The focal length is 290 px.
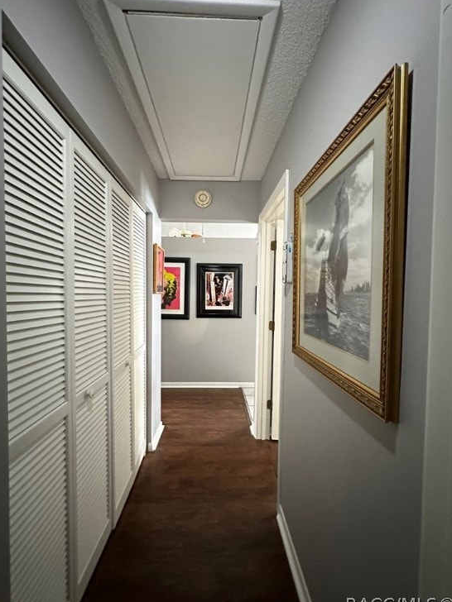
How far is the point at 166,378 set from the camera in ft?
13.8

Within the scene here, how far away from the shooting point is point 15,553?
2.73 feet

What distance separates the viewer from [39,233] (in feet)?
3.04

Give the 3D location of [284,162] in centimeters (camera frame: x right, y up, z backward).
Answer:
(36, 86, -178)

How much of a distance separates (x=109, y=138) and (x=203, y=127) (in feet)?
2.22

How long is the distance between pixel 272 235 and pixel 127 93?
1.58 metres

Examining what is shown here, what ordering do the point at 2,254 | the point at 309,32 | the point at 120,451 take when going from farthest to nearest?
the point at 120,451, the point at 309,32, the point at 2,254

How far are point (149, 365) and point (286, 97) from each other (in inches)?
83.9

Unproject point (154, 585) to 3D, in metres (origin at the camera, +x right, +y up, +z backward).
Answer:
(-0.35, -1.37, -1.37)

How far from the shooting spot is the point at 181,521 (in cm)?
176

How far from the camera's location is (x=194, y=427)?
3.00m

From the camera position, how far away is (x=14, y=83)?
2.57 feet

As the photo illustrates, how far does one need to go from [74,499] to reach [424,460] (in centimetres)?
128

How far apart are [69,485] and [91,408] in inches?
12.1

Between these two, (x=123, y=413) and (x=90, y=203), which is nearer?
(x=90, y=203)

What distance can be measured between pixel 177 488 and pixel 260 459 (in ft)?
2.46

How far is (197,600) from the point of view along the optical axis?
1.31 m

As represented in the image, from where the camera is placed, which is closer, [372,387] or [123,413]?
[372,387]

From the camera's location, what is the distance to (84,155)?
3.97ft

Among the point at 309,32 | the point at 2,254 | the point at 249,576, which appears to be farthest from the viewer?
the point at 249,576

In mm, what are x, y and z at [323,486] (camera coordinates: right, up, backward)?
(365, -701, -1083)

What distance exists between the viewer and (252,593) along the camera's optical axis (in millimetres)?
1349
